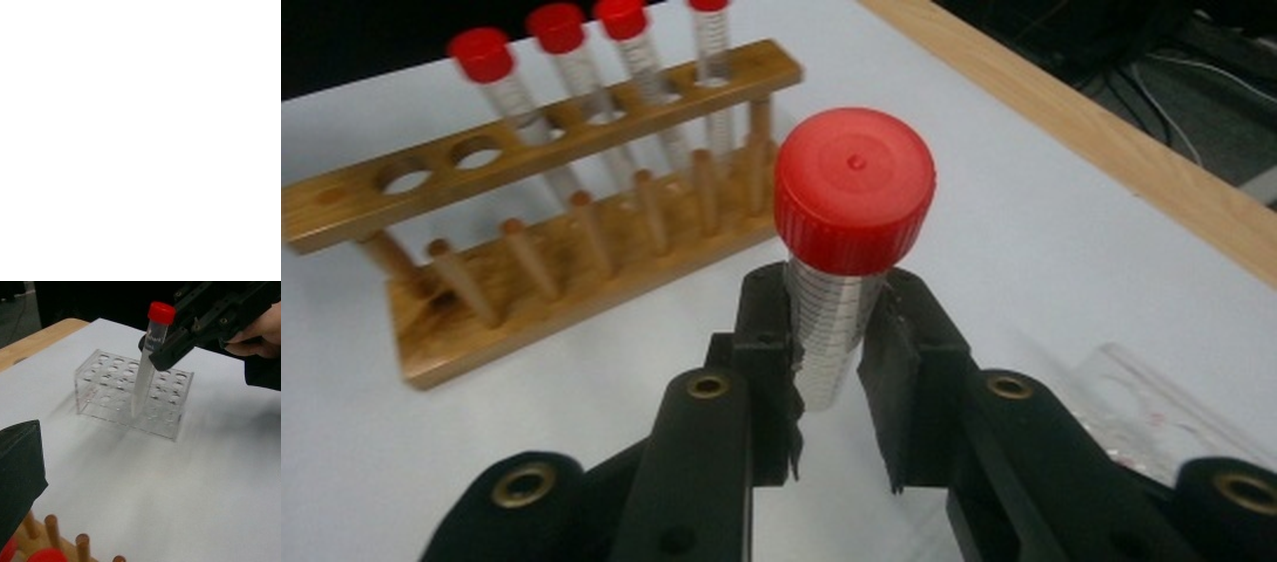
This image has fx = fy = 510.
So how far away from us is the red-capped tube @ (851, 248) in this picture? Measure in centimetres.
The red-capped tube @ (851, 248) sits about 5.3 cm away.
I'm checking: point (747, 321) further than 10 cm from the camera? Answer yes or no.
no
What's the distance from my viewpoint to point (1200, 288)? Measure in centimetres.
29.6 cm from the camera.
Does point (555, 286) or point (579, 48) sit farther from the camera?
Point (555, 286), by depth.
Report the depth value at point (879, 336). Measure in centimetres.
It's about 8.8 cm away.
